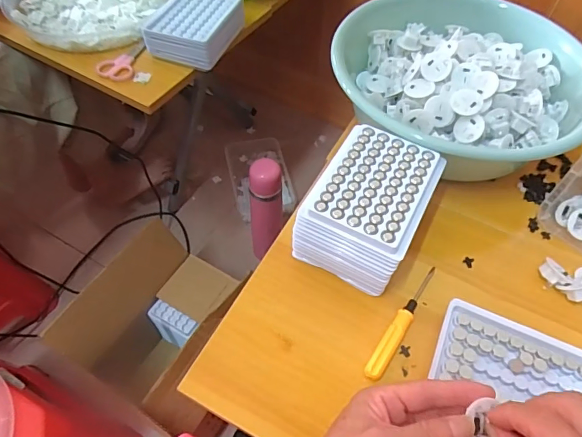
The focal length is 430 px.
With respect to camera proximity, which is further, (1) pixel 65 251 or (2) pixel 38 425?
(1) pixel 65 251

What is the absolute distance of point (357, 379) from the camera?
37.8cm

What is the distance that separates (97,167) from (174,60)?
0.406 m

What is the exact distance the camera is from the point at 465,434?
281 millimetres

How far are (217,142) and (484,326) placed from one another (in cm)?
93.7

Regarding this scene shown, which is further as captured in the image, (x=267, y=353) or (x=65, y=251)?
(x=65, y=251)

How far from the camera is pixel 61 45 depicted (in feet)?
1.863

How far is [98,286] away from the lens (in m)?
0.693

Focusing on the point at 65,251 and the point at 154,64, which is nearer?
the point at 154,64

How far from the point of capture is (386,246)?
35.3cm

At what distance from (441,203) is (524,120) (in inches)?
4.71

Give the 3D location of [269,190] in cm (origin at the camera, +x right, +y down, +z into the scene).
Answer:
(-3.9, -5.0, 78.2)

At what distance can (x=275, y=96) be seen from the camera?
3.527 ft

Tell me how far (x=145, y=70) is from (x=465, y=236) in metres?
0.449

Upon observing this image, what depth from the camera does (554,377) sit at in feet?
1.185

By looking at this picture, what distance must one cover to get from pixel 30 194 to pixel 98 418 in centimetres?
47.9

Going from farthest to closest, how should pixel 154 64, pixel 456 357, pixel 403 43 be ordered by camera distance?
pixel 154 64
pixel 403 43
pixel 456 357

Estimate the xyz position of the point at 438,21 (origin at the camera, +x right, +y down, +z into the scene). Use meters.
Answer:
(0.189, -0.251, 0.543)

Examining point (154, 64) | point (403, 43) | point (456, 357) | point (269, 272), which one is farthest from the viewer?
point (154, 64)

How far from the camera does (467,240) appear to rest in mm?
455

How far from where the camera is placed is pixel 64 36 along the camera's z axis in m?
0.575

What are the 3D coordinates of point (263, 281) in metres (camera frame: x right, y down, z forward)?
(-0.026, 0.061, 0.425)

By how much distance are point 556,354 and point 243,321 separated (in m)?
0.273
